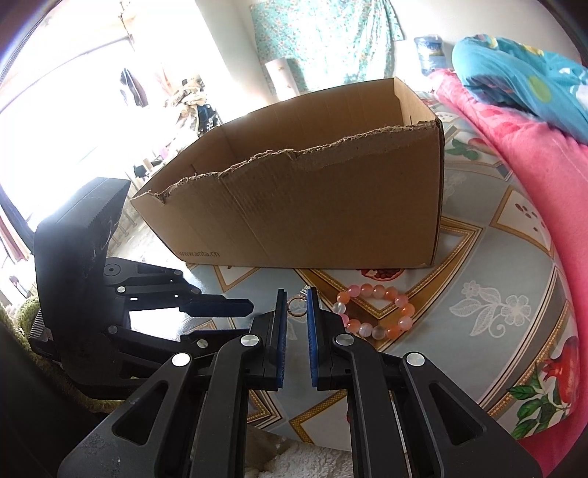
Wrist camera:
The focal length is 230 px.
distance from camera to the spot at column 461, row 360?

Approx. 9.7 cm.

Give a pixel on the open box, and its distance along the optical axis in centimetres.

column 312, row 206, 14.5 cm

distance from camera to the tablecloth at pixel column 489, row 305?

Approx. 10.6 cm.

